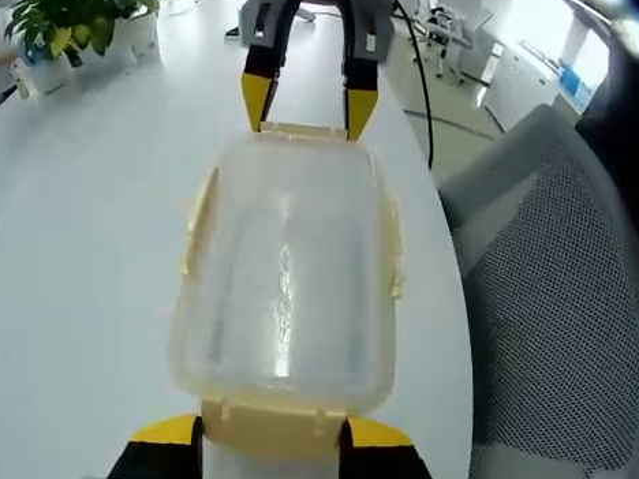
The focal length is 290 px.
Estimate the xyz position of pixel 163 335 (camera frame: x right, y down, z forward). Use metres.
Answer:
(-0.120, 0.072, 0.190)

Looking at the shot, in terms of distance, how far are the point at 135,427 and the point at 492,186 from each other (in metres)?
0.392

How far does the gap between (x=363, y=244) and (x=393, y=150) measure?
0.586 feet

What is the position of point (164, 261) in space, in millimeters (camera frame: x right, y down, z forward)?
(-133, 16, 225)

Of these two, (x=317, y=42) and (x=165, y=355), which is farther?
(x=317, y=42)

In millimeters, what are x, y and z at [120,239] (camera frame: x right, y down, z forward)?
(-189, -6, 232)

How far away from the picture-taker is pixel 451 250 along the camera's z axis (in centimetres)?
27.0

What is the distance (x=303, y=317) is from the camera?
0.180 m

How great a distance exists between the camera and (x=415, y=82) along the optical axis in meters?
2.313

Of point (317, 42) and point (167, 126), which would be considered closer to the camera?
point (167, 126)

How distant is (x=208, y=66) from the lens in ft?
1.456

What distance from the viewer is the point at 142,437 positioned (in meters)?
0.066

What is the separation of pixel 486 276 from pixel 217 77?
1.583ft

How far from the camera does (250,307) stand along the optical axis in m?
0.179

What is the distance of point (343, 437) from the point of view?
92 millimetres

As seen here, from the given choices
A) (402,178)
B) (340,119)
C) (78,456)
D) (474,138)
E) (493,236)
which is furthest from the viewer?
(474,138)

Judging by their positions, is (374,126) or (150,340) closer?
(150,340)

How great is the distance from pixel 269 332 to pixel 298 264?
0.052 m

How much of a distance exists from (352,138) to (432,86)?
2.828 meters

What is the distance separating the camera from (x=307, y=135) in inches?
8.08

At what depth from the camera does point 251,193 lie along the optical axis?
0.226m

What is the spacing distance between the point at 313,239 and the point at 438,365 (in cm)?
14.4

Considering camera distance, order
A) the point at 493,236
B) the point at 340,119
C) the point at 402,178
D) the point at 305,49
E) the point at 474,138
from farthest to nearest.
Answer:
the point at 474,138, the point at 305,49, the point at 340,119, the point at 402,178, the point at 493,236
